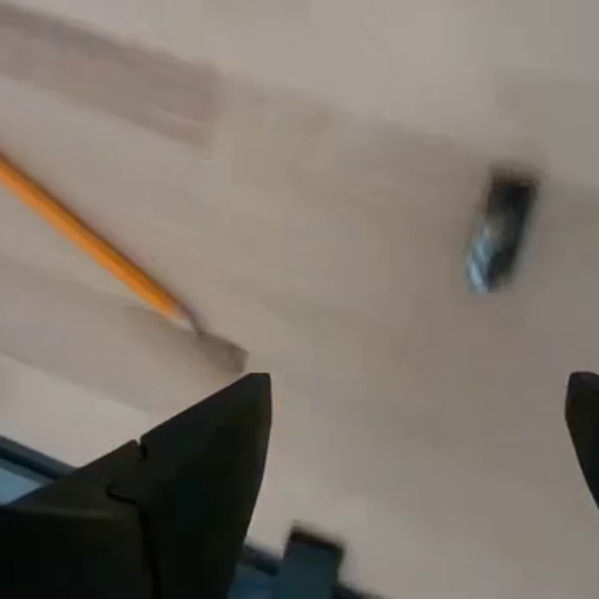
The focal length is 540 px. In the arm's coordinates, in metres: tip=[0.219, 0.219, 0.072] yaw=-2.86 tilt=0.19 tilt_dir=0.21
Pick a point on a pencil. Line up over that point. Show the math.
Pencil: at (14, 175)
Spot straight below the gripper: (441, 276)
Offset right in the image ≈ -0.160 m
Offset up in the image ≈ 0.031 m
Image right, in the arm's axes = (cos(yaw), sin(yaw)) = (cos(-2.86), sin(-2.86)) = (-0.961, -0.278)
Image up, in the arm's axes = (-sin(yaw), cos(yaw)) = (0.278, -0.961)
Move = offset right · image right + offset up · image up = -0.160 · (-0.961, -0.278) + 0.031 · (0.278, -0.961) = (0.162, 0.015) m
Goal = tip + move = (0.219, 0.219) + (0.162, 0.015) = (0.381, 0.234) m
Distance to move = √(0.162² + 0.015²) = 0.163 m
Lined up before the move (within 0.02 m)? 0.163 ≥ 0.02, so no
